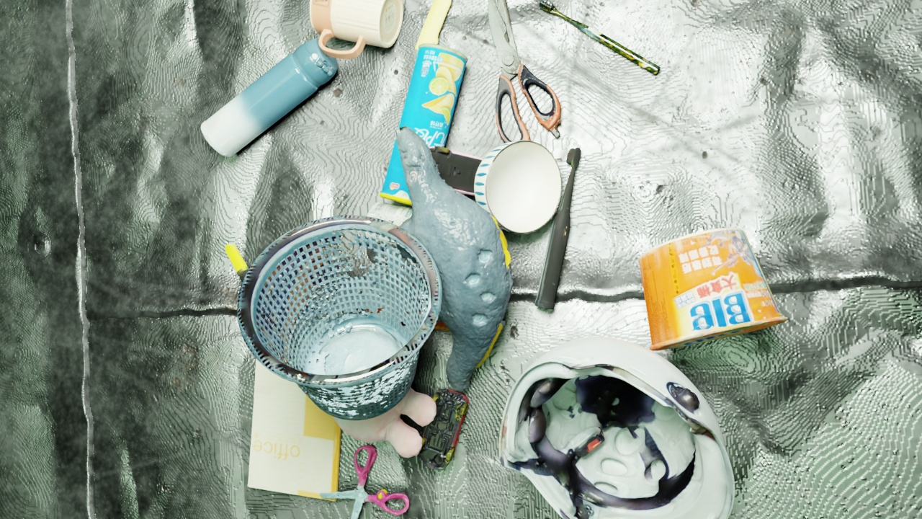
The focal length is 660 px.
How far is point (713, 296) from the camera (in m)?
0.701
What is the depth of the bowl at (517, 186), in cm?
84.9
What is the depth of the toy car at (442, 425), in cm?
89.1
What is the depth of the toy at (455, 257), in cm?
82.0
